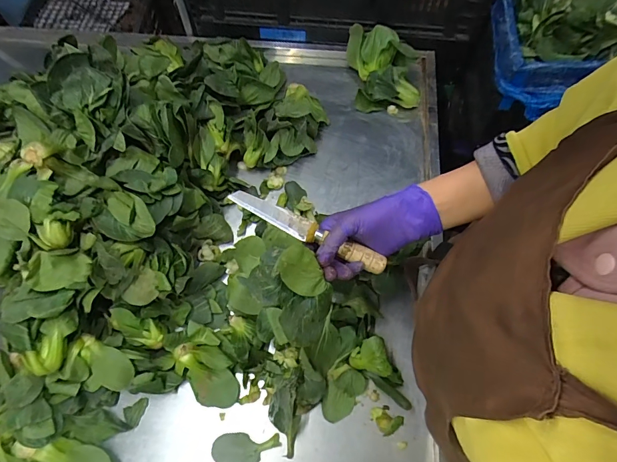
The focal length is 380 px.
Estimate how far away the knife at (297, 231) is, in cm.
46.5
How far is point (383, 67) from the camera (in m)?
0.719
